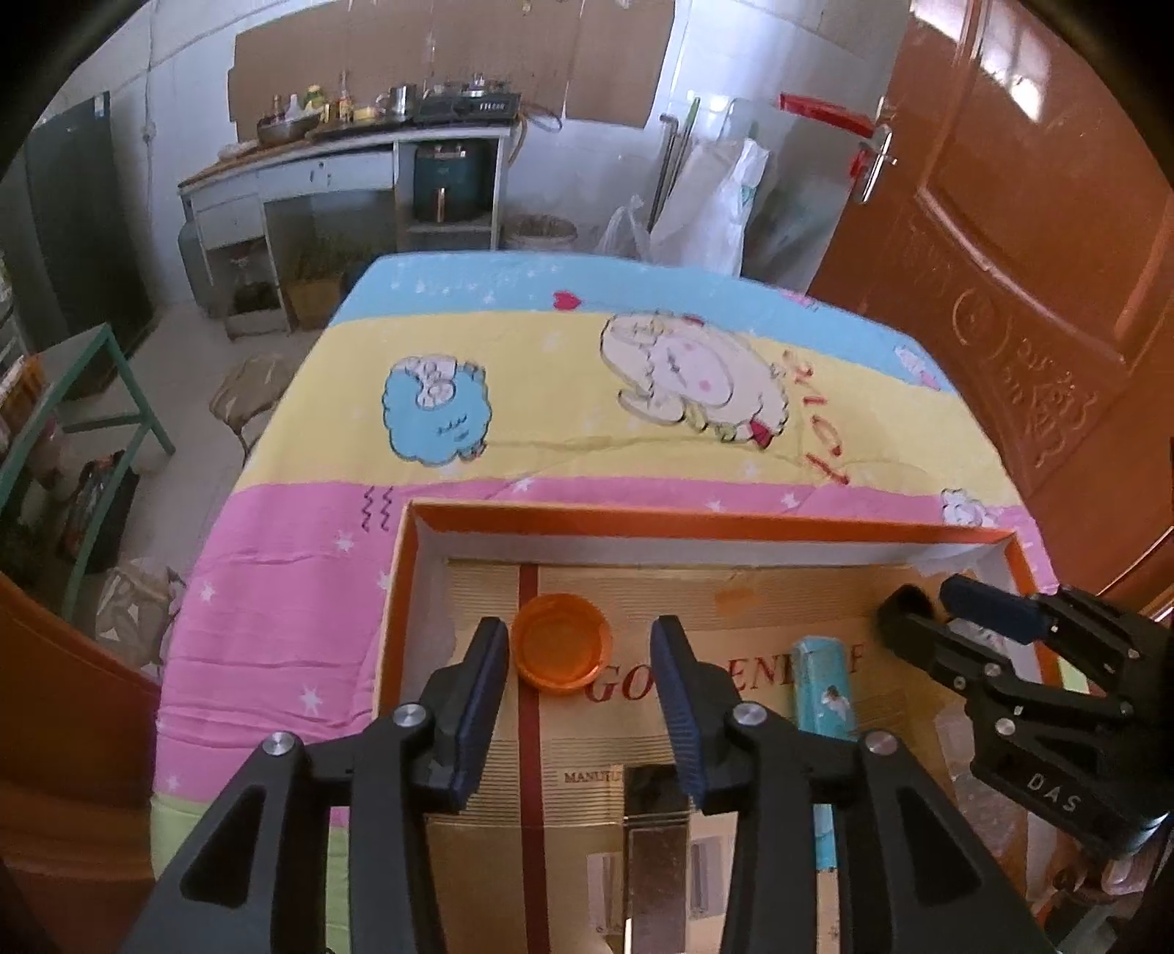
Would you mind estimating how wide the small orange cap at [560, 641] is? Round it.
Around 3 cm across.
How far is the small orange cap at [560, 641] from me, looking through this camera? Round it.
Roughly 13 cm.
distance camera the box at [523, 866]
Round it.
Looks like 10 cm.
